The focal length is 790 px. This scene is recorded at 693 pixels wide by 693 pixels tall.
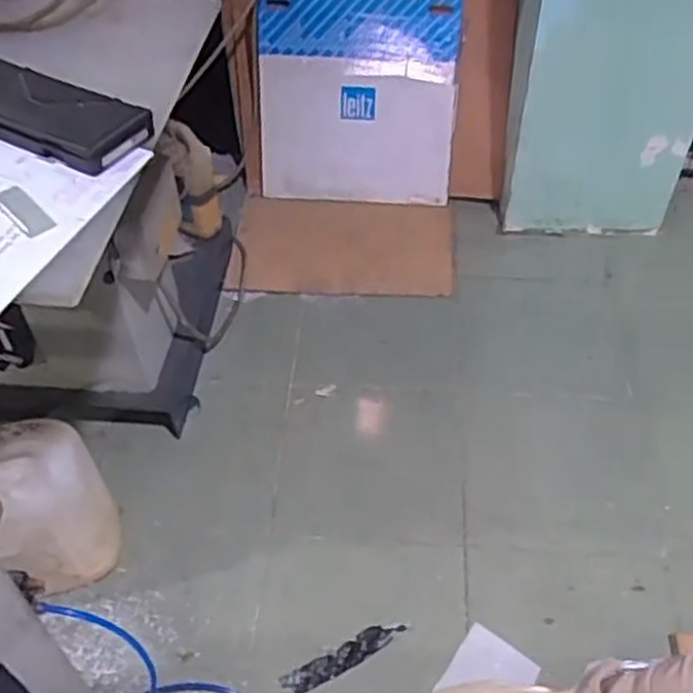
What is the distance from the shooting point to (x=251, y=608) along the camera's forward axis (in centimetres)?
156.3

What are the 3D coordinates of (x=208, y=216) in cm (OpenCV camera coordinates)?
(-38.4, -36.4, 222.3)

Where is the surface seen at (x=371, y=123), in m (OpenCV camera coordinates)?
(0.076, -0.676, 2.413)

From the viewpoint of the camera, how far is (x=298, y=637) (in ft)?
4.996

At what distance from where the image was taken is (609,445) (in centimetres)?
183.8

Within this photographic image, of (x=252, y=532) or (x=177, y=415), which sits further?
(x=177, y=415)

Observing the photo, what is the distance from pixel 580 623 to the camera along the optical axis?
1531mm

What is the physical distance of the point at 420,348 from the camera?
207.3 cm

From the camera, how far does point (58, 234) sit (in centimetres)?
86.6

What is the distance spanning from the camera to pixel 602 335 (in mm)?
2063

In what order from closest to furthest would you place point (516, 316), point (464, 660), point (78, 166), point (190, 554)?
point (78, 166), point (464, 660), point (190, 554), point (516, 316)

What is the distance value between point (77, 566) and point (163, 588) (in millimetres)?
188

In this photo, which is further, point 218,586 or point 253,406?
point 253,406

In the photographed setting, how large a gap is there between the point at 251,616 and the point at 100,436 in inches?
22.74

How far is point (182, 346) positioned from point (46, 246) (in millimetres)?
1084

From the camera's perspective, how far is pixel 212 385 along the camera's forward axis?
1.952 m

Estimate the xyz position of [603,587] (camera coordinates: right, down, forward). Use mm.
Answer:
(524, 492, 1589)

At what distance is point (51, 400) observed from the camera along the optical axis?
6.323 ft

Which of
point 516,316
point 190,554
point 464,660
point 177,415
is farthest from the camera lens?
point 516,316

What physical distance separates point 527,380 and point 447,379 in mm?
199

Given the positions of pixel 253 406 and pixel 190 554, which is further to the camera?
pixel 253 406

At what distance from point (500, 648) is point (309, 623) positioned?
37.2 cm

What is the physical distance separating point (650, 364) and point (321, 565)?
98.8 cm
